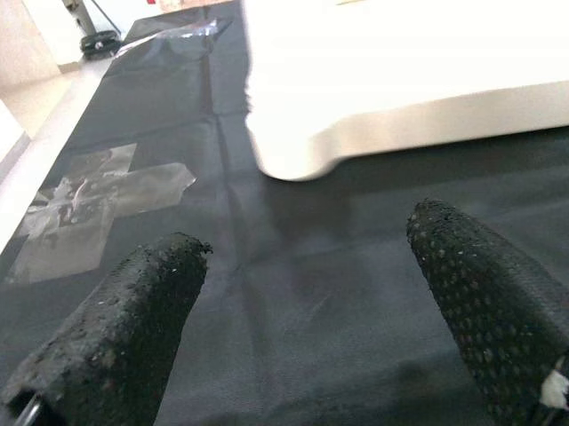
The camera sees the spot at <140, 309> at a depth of 6.7 cm.
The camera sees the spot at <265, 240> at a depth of 21.0 cm.
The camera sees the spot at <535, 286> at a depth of 6.3 cm.
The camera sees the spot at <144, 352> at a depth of 6.6 cm.
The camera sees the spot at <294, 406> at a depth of 14.4 cm.
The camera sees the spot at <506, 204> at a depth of 20.1 cm.
